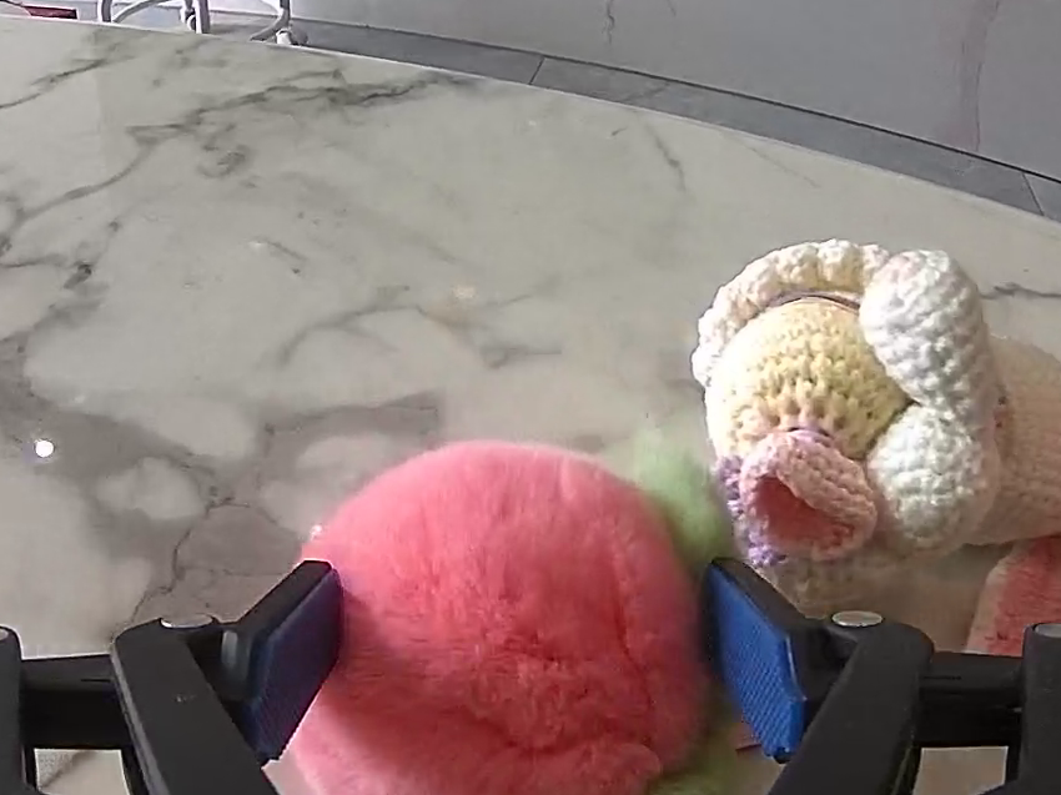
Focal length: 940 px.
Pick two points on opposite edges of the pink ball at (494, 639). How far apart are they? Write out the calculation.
Real size ≈ 5.5 cm
Edges: (344, 628), (699, 654)
Size in pixels = √((699 − 344)² + (654 − 628)²) = 356 px
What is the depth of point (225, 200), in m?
0.330
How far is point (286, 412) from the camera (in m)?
0.255
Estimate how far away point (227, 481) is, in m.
0.234
